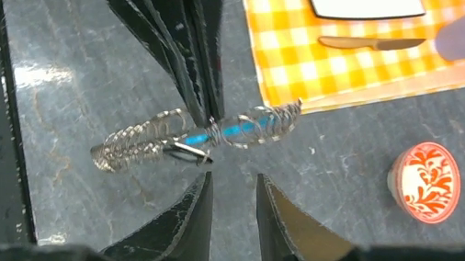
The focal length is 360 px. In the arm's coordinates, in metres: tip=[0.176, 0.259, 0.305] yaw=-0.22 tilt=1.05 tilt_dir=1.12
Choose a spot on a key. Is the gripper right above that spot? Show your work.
Key: at (190, 151)
Going straight down, the gripper lands at: (142, 182)
Error right in the image ≈ -0.010 m, after correcting for the viewing angle (in raw pixels, the point is right of the landing spot)
Error up in the image ≈ 0.014 m
Image right, in the arm's axes = (cos(yaw), sin(yaw)) = (cos(-0.22), sin(-0.22)) = (0.976, -0.218)
Image up, in the arm's axes = (-sin(yaw), cos(yaw)) = (0.218, 0.976)
Move = error right × image right + error up × image up = -0.010 × (0.976, -0.218) + 0.014 × (0.218, 0.976) = (-0.007, 0.016) m
New position = tip + move = (0.176, 0.259) + (-0.007, 0.016) = (0.169, 0.275) m
Distance to move = √((-0.007)² + 0.016²) = 0.017 m
Lined up (within 0.02 m)? 0.017 < 0.02, so yes
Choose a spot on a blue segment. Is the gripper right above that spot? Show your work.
Blue segment: at (243, 130)
Going straight down, the gripper lands at: (142, 182)
Error right in the image ≈ 0.011 m
Error up in the image ≈ 0.024 m
Image right, in the arm's axes = (cos(yaw), sin(yaw)) = (cos(-0.22), sin(-0.22)) = (0.976, -0.218)
Image up, in the arm's axes = (-sin(yaw), cos(yaw)) = (0.218, 0.976)
Move = error right × image right + error up × image up = 0.011 × (0.976, -0.218) + 0.024 × (0.218, 0.976) = (0.016, 0.021) m
New position = tip + move = (0.176, 0.259) + (0.016, 0.021) = (0.192, 0.280) m
Distance to move = √(0.016² + 0.021²) = 0.026 m
Lined up (within 0.02 m)? 0.026 ≥ 0.02, so no
